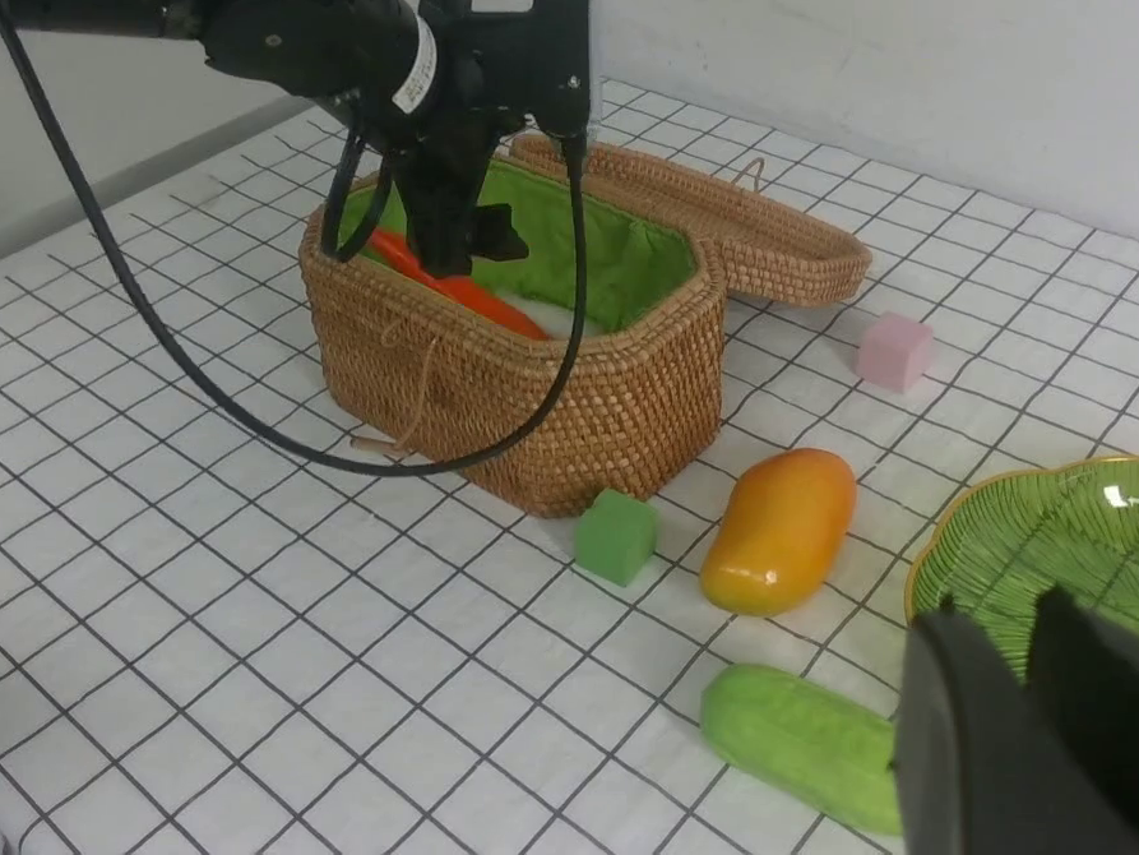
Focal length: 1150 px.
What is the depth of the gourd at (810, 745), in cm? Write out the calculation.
Actual size: about 5.0 cm
Opposite edges: (787, 791), (837, 695)
Size in pixels = sqrt((837 - 787)^2 + (791 - 695)^2) = 108 px
Depth = focal length * actual size / size in pixels = 1150 * 5.0 / 108 = 53.2 cm
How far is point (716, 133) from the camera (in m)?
1.08
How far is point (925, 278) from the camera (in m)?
0.87
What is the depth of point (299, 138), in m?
1.12
